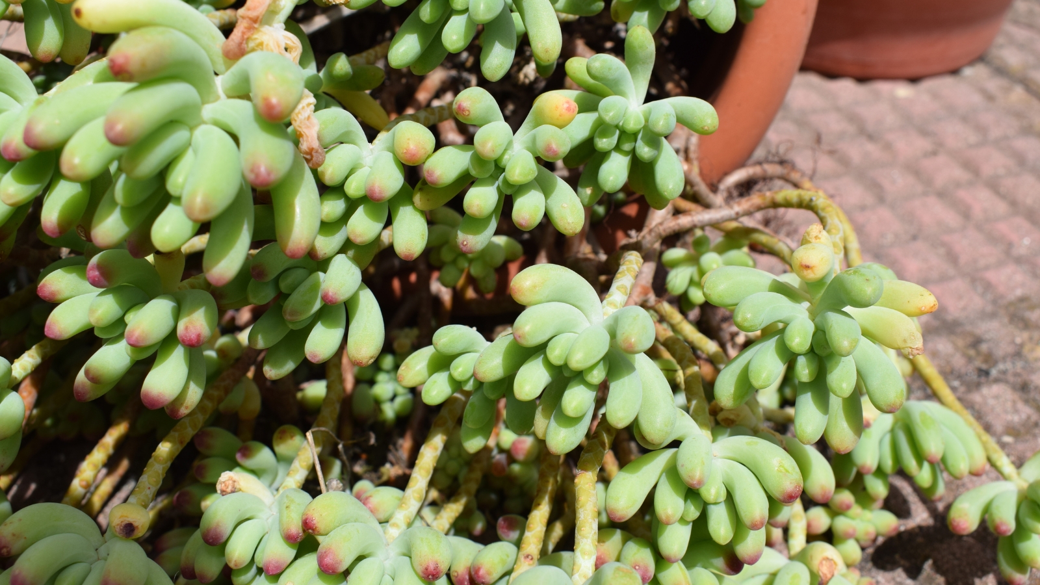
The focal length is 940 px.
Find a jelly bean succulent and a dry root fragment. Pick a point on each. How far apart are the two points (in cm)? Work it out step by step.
Jelly bean succulent: at (819, 337), depth ≈ 25.0 cm
Dry root fragment: at (308, 130), depth ≈ 23.8 cm
Difference across the image ≈ 14.4 cm
Depth difference = 25.0 - 23.8 = 1.2 cm
Straight-line distance = √(difference across the image² + depth difference²) = √(14.4² + 1.2²) = 14.4 cm
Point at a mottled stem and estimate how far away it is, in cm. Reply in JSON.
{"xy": [748, 208], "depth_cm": 32.2}
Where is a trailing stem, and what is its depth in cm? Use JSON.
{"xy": [171, 448], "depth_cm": 27.5}
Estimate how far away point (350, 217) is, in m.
0.26
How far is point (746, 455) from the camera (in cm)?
25.9
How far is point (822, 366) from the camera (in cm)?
25.7
